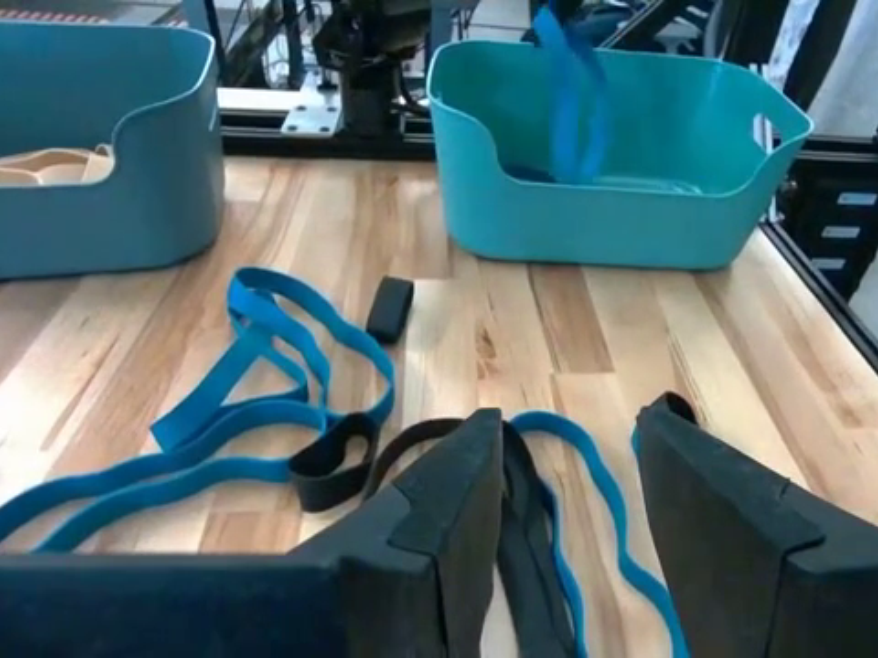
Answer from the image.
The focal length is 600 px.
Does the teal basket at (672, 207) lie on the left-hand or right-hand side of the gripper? Right, I think.
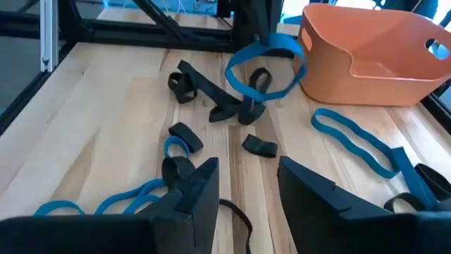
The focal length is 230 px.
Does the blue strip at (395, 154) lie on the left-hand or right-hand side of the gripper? Right, I think.
